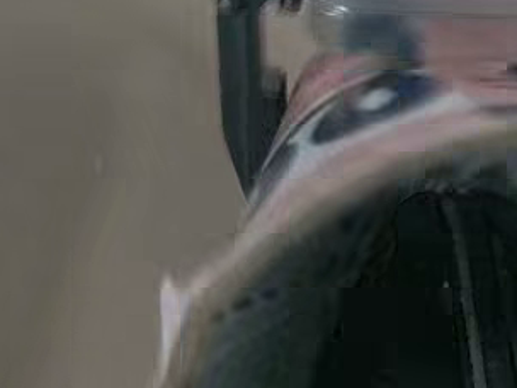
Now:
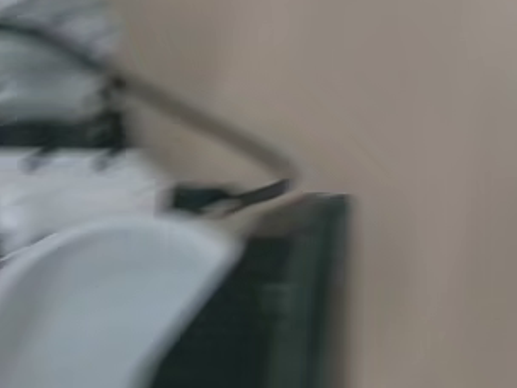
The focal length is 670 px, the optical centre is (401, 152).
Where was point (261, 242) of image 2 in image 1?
on the gripper
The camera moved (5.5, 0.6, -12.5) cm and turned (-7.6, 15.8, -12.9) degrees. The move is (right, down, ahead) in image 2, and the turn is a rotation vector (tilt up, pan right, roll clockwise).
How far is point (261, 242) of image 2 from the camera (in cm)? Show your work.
Same point in image 1: it moves with the camera, so can't triangulate
Depth ≈ 7.5 cm
